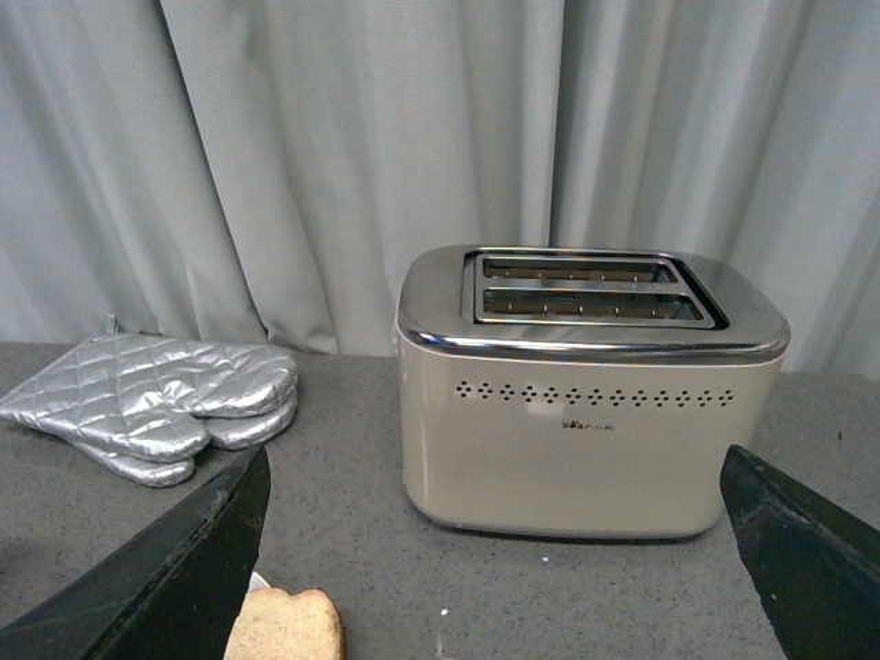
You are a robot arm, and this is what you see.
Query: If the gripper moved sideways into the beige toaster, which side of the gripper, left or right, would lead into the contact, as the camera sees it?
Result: Right.
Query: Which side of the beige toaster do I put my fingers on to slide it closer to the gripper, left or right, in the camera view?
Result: Right.
